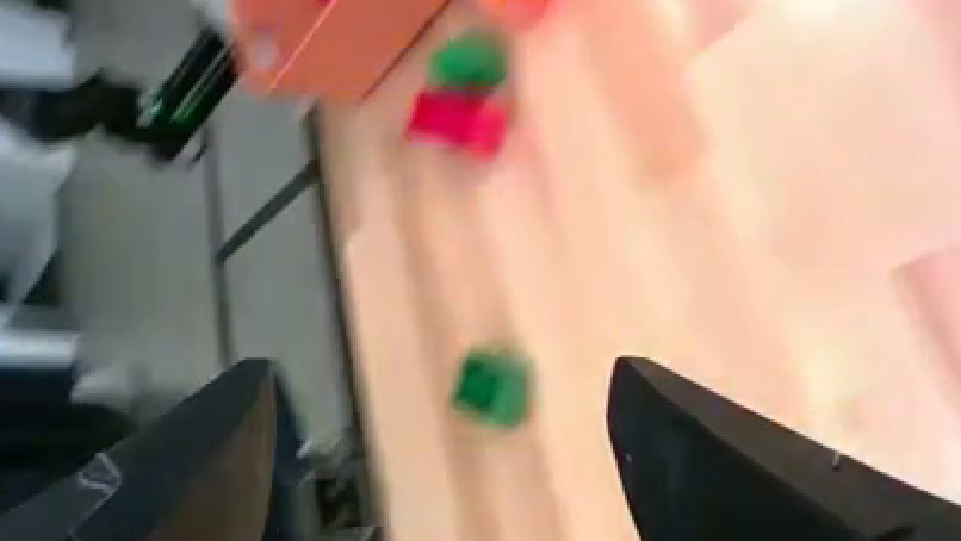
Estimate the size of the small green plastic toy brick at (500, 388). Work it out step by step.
Real size ≈ 3.9 cm
Edges: (455, 381), (528, 393)
Size in the image = √((528 − 455)² + (393 − 381)²) = 74 px
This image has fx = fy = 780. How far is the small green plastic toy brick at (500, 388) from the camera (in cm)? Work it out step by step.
Depth = focal length × real size / size in the image = 780 × 3.9 / 74 = 41.1 cm
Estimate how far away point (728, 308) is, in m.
0.33
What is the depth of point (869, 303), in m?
0.29
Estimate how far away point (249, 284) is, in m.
2.42
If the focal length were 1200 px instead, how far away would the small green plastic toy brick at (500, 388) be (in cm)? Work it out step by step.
Depth = focal length × real size / size in the image = 1200 × 3.9 / 74 = 63.2 cm
